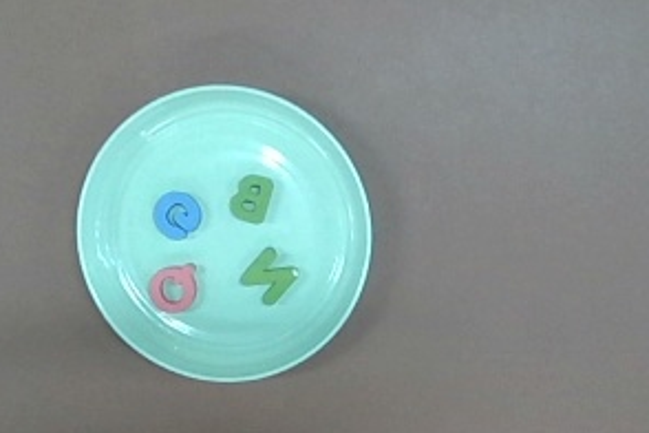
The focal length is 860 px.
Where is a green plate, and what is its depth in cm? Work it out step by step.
Location: (224, 204)
Edge pixels: (225, 87), (225, 381)
Apparent size = 381 - 87 = 294 px
Actual size ~ 19.7 cm
Depth = focal length * actual size / apparent size = 860 * 19.7 / 294 = 57.6 cm
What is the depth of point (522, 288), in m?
0.596
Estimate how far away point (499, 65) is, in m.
0.567
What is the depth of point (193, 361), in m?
0.595
